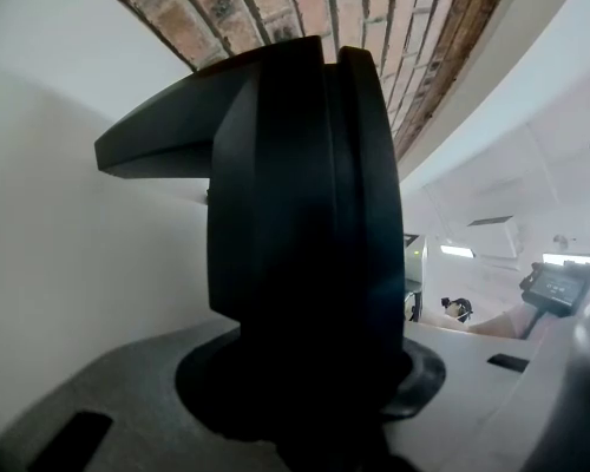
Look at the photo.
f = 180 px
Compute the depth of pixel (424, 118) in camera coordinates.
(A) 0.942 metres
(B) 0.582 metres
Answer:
B
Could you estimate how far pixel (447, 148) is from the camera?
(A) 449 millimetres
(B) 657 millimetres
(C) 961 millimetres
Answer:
B
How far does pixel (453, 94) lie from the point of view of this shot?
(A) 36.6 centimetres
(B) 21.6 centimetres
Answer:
A
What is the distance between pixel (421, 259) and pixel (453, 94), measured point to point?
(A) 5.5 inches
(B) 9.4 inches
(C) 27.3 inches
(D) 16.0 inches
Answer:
C
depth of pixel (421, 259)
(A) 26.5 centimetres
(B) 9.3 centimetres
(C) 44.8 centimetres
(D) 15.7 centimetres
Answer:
D
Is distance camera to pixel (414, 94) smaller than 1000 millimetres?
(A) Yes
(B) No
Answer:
A
